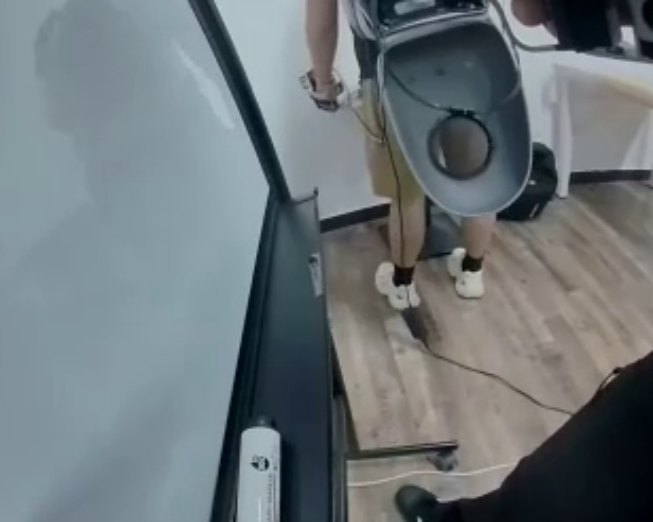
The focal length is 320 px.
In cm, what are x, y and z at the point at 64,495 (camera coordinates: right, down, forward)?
(-6.3, 5.3, 4.6)

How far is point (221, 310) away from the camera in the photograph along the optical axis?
164 millimetres

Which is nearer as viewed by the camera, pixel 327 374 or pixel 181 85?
pixel 327 374

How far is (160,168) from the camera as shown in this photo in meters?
0.14

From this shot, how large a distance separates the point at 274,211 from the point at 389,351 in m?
0.84

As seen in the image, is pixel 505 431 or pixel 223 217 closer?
pixel 223 217

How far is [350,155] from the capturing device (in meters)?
1.69

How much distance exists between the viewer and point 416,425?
0.82m

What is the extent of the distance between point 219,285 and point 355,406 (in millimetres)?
844

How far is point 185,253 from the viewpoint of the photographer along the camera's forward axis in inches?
5.74

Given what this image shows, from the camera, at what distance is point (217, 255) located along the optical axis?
0.593ft

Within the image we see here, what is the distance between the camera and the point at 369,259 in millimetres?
1499

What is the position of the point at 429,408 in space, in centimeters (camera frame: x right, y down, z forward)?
(31.1, 39.9, 85.6)

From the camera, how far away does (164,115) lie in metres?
0.16

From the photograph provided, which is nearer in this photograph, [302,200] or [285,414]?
[285,414]

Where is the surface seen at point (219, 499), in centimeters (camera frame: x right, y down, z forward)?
(-4.1, 9.7, 10.1)

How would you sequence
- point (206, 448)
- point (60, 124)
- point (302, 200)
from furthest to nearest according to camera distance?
1. point (302, 200)
2. point (206, 448)
3. point (60, 124)

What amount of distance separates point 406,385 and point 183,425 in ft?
3.06

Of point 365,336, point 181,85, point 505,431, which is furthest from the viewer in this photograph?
point 365,336

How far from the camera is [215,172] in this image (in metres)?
0.21

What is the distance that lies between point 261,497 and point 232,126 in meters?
0.28

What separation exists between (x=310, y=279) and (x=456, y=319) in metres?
1.03

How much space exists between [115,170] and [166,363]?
77 millimetres
